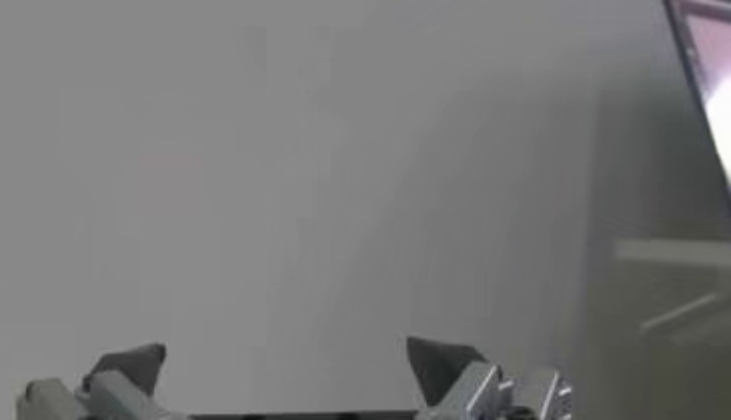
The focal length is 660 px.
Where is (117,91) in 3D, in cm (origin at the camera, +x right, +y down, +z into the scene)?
(-21.5, -10.3, 54.7)

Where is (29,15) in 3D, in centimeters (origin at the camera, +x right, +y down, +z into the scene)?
(-28.0, -16.3, 51.6)

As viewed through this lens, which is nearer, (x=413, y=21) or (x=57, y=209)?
(x=57, y=209)

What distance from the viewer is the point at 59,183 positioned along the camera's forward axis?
52.4 centimetres

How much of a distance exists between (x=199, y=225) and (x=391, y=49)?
0.259 meters

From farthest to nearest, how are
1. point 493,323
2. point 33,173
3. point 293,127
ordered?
point 493,323
point 293,127
point 33,173

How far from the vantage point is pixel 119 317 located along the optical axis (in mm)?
543

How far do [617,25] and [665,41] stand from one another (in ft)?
0.234

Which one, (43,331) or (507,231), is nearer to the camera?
(43,331)

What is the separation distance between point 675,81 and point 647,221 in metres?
0.170

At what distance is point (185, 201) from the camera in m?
0.571

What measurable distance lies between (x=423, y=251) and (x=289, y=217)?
145mm

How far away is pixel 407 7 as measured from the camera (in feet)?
2.208

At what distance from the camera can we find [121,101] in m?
0.548

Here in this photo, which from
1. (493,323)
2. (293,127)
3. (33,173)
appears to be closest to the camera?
(33,173)

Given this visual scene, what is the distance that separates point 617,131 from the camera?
781mm

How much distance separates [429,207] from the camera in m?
0.677

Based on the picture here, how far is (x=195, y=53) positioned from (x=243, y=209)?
147mm

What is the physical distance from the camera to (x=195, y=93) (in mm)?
577

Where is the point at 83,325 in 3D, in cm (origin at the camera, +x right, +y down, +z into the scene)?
(-23.9, 9.8, 53.1)

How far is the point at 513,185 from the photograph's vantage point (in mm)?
720

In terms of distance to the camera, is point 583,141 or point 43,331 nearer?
point 43,331

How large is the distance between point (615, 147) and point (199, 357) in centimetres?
51.2
